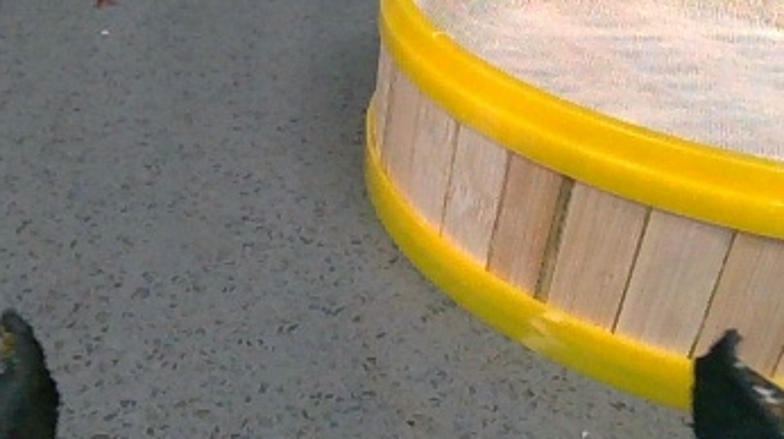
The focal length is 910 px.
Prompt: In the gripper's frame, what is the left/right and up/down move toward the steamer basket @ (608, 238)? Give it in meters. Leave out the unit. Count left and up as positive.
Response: -0.065, -0.043

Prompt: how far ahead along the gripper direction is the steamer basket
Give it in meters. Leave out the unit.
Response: 0.097

